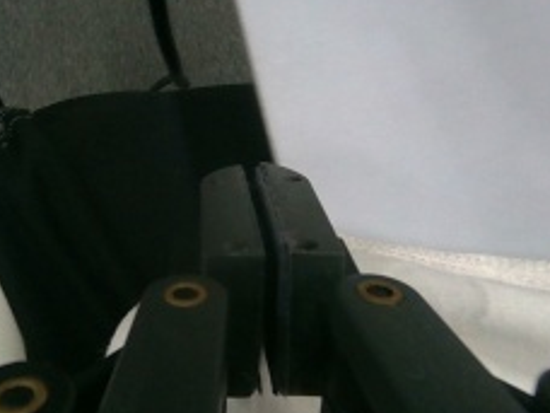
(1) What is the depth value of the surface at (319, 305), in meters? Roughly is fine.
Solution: 0.08 meters
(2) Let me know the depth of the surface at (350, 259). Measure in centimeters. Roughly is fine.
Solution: 9 centimeters
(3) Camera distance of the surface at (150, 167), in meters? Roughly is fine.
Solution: 0.25 meters
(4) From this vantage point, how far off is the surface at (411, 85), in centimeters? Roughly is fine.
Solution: 14 centimeters
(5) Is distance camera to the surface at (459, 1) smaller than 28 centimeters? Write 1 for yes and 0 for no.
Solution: 1
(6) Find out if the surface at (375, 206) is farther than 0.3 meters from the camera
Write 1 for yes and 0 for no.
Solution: 0
